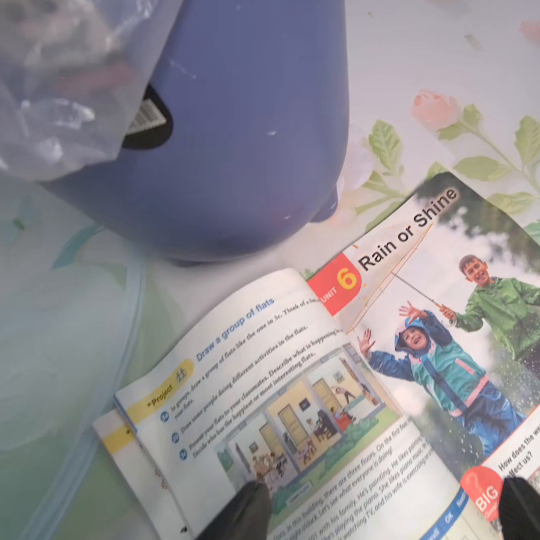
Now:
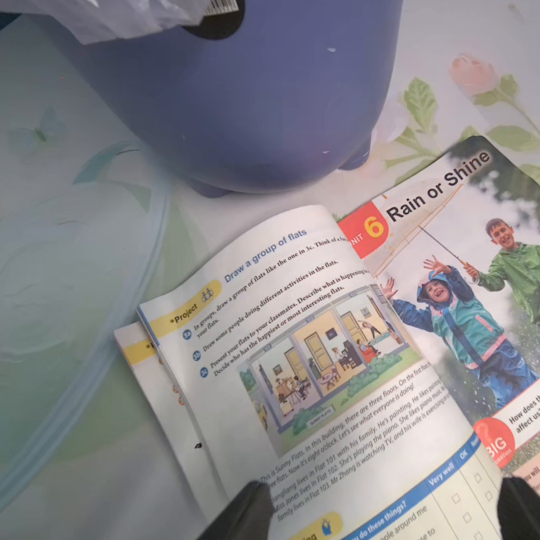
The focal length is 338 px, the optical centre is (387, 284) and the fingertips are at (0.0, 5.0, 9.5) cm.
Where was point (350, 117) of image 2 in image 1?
[307, 181]
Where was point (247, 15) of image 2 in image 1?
[176, 124]
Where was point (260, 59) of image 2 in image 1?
[199, 155]
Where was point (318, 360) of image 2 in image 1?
[293, 434]
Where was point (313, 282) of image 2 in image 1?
[283, 352]
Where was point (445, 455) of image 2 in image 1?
[429, 521]
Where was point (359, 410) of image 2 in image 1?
[338, 482]
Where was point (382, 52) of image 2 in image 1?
[329, 119]
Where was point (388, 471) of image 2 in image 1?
out of view
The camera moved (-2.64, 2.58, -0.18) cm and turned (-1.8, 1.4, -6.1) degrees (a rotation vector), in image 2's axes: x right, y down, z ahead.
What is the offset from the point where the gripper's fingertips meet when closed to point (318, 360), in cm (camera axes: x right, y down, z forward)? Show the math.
Match in image 1: (293, 434)
Lens distortion: small, but non-square pixels can throw off triangulation
Depth by eye ~ 22.0 cm
Right of the camera ~ -4.5 cm
Down from the camera ~ 4.6 cm
From the fingertips = (right, down, depth) - fingertips = (-4.5, 4.6, 22.0) - (0.0, 5.0, 9.5) = (-4.5, -0.4, 12.5) cm
Would closing now pinch that exact spot? no
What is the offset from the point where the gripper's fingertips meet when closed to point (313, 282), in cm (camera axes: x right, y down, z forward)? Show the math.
Match in image 1: (283, 352)
Lens distortion: small, but non-square pixels can throw off triangulation
Depth by eye ~ 24.1 cm
Right of the camera = (x - centre x) * depth / focal length = (313 - 387) * 24.1 / 338 = -5.3 cm
Down from the camera = (y - centre y) * depth / focal length = (282 - 284) * 24.1 / 338 = -0.1 cm
From the fingertips = (right, down, depth) - fingertips = (-5.3, -0.1, 24.1) - (0.0, 5.0, 9.5) = (-5.3, -5.1, 14.6) cm
Would closing now pinch that exact spot? no
